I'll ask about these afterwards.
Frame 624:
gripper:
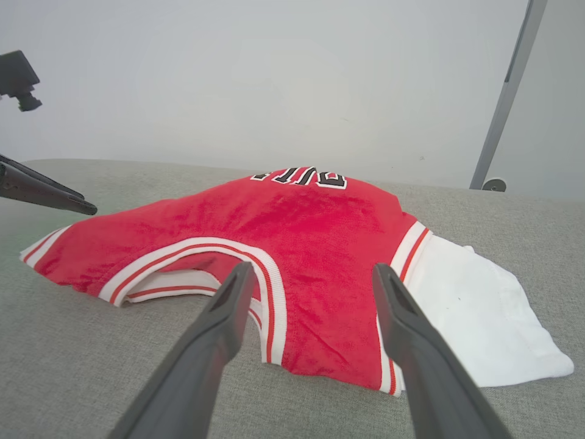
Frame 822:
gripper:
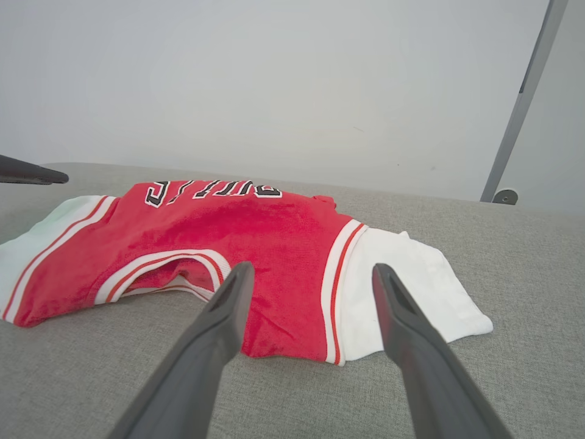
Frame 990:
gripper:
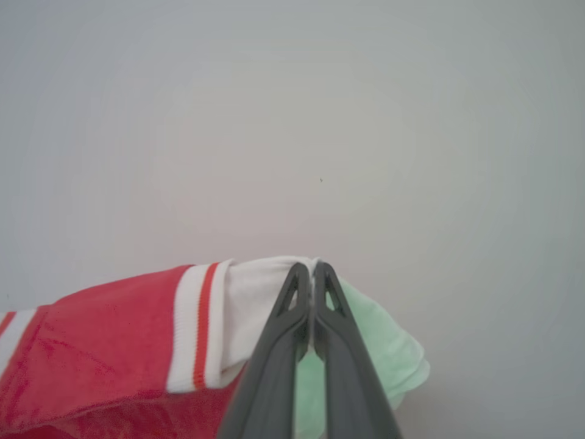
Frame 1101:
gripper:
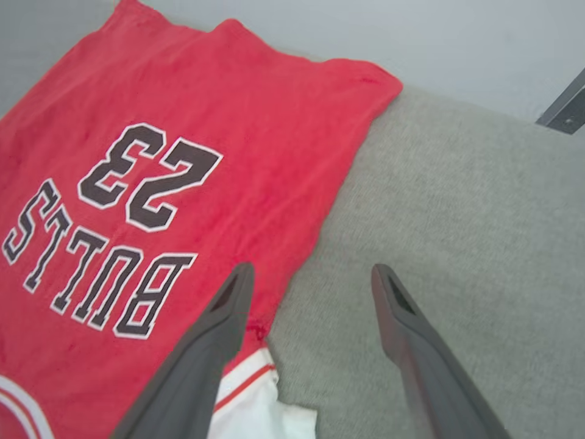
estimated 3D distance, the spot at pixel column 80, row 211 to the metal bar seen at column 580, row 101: 63.4 cm
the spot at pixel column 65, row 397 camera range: 20.7 cm
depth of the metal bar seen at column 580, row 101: 40.1 cm
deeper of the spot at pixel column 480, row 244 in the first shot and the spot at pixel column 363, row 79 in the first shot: The spot at pixel column 363, row 79 in the first shot
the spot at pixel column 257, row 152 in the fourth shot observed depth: 25.3 cm
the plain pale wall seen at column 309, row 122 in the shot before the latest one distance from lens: 27.7 cm
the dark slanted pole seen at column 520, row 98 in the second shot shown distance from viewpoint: 46.7 cm
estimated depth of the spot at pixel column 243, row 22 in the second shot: 49.5 cm
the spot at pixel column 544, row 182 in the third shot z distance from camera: 25.7 cm
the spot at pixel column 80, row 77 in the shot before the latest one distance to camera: 30.0 cm
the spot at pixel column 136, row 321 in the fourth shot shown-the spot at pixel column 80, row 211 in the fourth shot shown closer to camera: The spot at pixel column 136, row 321 in the fourth shot shown
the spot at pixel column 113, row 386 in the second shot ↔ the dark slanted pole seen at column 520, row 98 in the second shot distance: 64.6 cm
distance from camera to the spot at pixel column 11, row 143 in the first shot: 75.1 cm
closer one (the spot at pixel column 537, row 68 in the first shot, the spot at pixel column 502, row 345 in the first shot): The spot at pixel column 502, row 345 in the first shot
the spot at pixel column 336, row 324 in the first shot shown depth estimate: 19.2 cm
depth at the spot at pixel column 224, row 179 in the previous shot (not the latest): 29.6 cm
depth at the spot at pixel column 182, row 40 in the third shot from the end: 53.3 cm
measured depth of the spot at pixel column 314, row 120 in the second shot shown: 55.9 cm
